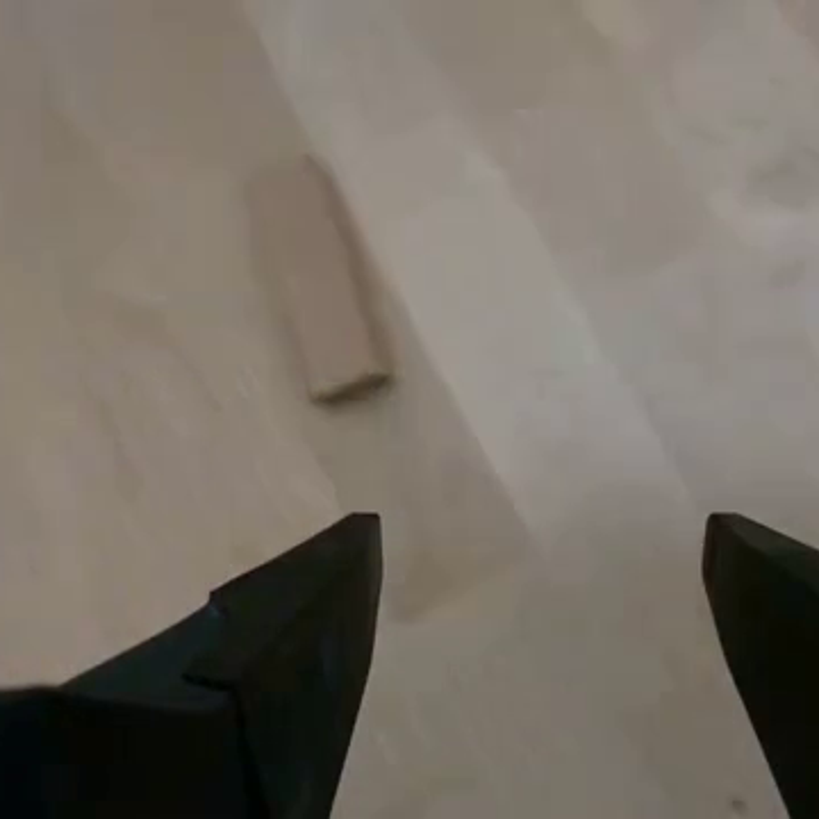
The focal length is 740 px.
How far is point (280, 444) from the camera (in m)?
0.23
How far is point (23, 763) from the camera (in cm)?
3.6
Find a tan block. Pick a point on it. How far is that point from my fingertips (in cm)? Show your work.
Where the fingertips would meet: at (553, 540), depth ≈ 10.9 cm
Tan block: at (319, 285), depth ≈ 23.3 cm
Forward = object depth − fingertip depth = 23.3 − 10.9 = 12.4 cm
Right of the fingertips ≈ -6.2 cm
Down from the fingertips ≈ -5.9 cm
Distance = √(forward² + right² + down²) = √(12.4² + (-6.2)² + (-5.9)²) = 15.1 cm
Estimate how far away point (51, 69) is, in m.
0.27
